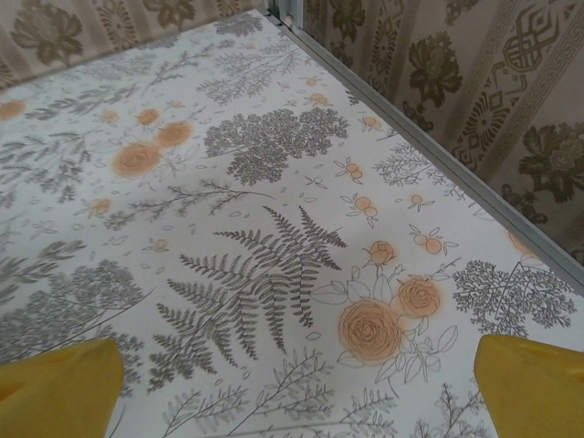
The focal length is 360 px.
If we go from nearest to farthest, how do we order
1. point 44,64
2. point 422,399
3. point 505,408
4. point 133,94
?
point 505,408
point 422,399
point 133,94
point 44,64

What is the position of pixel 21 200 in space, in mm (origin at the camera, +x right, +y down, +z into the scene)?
(-222, -15, 285)

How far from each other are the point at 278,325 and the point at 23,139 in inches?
11.61

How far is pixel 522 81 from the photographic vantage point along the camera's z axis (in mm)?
267

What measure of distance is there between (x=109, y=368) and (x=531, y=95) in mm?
314

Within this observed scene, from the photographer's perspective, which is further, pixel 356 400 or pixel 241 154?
pixel 241 154

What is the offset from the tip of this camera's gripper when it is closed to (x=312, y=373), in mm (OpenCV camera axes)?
(9, 56, 117)

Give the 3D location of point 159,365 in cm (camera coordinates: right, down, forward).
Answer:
(-8.2, 8.9, 21.5)

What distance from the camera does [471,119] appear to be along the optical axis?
0.324m

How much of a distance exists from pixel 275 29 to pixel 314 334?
1.171ft

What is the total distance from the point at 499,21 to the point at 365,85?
18.2 cm

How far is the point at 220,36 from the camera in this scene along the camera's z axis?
1.356 feet

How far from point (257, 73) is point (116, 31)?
0.623 ft

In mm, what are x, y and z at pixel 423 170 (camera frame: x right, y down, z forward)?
(107, -40, 296)

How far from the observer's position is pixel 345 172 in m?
0.295

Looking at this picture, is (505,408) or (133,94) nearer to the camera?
(505,408)

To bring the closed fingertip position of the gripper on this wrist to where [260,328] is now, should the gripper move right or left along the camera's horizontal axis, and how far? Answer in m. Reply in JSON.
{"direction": "left", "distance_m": 0.023}

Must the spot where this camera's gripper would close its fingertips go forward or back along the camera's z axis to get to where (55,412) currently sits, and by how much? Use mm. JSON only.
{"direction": "back", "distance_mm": 24}

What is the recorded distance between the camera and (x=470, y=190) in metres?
0.340

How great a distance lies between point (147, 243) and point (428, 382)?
0.687 ft

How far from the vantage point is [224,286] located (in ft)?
0.794

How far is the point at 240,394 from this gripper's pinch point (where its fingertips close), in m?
0.134

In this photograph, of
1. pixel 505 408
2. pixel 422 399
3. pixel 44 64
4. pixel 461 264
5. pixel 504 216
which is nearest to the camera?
pixel 505 408

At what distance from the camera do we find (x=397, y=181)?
0.952 feet

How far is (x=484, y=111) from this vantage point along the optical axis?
12.15 inches

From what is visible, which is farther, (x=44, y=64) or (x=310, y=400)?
(x=44, y=64)

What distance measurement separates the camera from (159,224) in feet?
0.890
